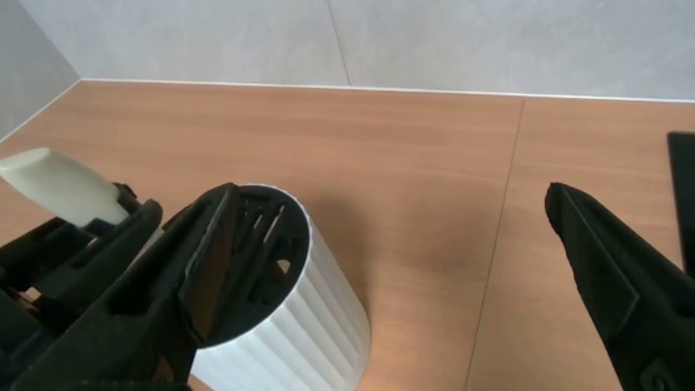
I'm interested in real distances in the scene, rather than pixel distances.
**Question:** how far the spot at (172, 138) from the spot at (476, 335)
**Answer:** about 71.2 cm

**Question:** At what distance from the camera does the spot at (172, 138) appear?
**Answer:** about 86.1 cm

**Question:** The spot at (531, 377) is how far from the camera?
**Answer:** about 38.1 cm

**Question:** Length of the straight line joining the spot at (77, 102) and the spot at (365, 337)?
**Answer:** about 104.1 cm

